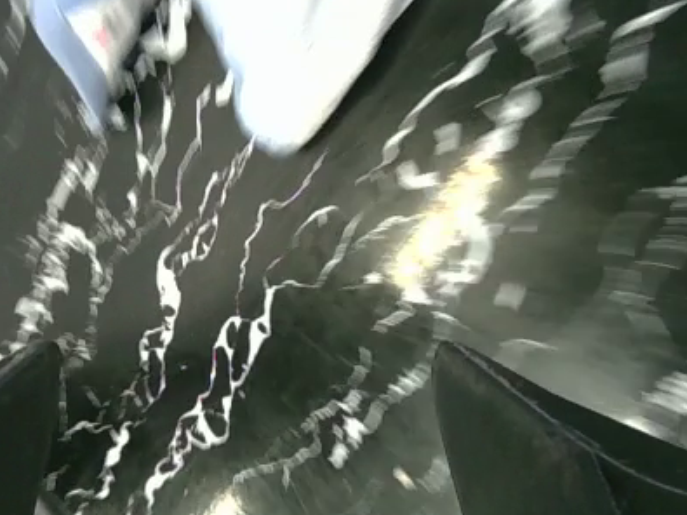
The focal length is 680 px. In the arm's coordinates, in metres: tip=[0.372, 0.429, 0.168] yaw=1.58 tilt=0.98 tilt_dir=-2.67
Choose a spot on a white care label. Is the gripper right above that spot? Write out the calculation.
White care label: pixel (103, 23)
Going straight down, the gripper lands at: (465, 305)
Offset right in the image ≈ -0.168 m
Offset up in the image ≈ 0.137 m
Image right, in the arm's axes = (cos(yaw), sin(yaw)) = (cos(1.58), sin(1.58)) = (-0.009, 1.000)
Image up, in the arm's axes = (-sin(yaw), cos(yaw)) = (-1.000, -0.009)
Move = offset right * image right + offset up * image up = -0.168 * (-0.009, 1.000) + 0.137 * (-1.000, -0.009) = (-0.135, -0.169) m
New position = tip + move = (0.372, 0.429) + (-0.135, -0.169) = (0.237, 0.260) m
Distance to move = sqrt((-0.135)^2 + (-0.169)^2) = 0.216 m
Lined up (within 0.02 m)? 0.216 >= 0.02, so no
